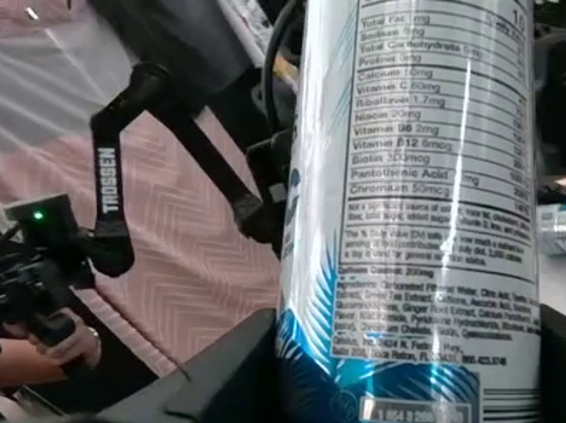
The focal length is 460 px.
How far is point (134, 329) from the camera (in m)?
1.916
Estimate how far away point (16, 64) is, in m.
1.675
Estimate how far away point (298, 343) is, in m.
0.082
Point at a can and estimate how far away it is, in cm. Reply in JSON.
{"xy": [408, 325], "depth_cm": 7.6}
